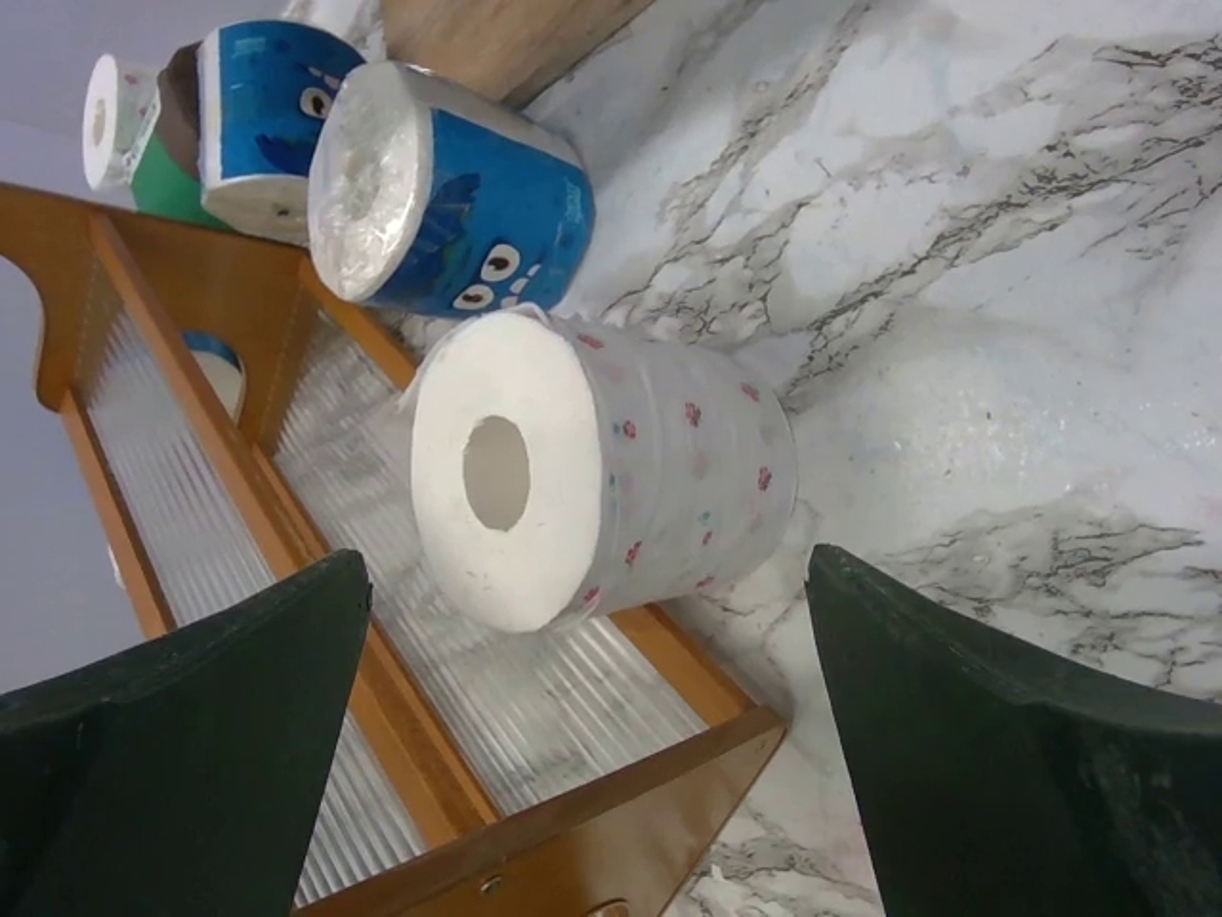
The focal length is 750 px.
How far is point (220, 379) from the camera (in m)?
0.562
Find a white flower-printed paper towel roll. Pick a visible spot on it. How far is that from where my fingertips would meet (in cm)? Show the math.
Where the fingertips would meet: pixel (585, 562), depth: about 14.9 cm
White flower-printed paper towel roll: pixel (121, 96), depth: about 59.1 cm
Ahead = object depth - fingertip depth = 59.1 - 14.9 = 44.2 cm
Right of the fingertips: about -38.9 cm
Down from the fingertips: about -31.2 cm
Straight-line distance = sqrt(ahead^2 + right^2 + down^2) = sqrt(44.2^2 + (-38.9)^2 + (-31.2)^2) = 66.6 cm
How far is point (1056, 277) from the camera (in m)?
0.244
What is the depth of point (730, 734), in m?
0.273
